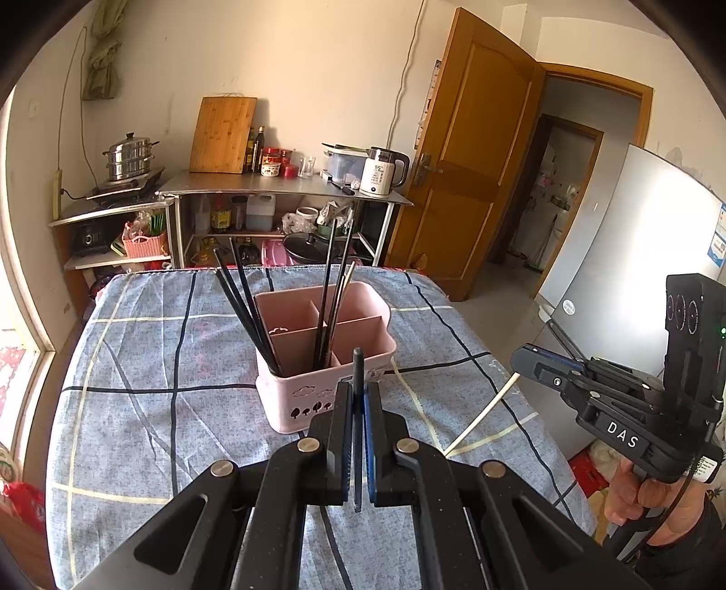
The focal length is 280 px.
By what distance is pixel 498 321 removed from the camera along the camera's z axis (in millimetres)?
2037

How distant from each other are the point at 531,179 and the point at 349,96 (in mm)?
2439

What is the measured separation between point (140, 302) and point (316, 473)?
0.532 metres

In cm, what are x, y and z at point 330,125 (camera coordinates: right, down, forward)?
(-16.7, -109.4, 130.5)

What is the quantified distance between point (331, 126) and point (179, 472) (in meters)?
1.665

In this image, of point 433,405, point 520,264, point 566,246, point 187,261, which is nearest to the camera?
point 433,405

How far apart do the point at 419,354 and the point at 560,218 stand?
13.163 feet

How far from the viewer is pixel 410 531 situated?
0.791ft

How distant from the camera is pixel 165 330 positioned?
382 mm

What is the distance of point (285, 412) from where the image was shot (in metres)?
0.291

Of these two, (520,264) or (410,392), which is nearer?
(410,392)

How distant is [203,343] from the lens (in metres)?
0.380

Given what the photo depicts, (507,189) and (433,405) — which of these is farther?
(507,189)

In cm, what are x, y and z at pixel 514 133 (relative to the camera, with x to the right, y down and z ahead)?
(96.4, -115.0, 125.5)

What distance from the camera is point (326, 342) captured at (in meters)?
0.298

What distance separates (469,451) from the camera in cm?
33.7

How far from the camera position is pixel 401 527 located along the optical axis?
0.803ft
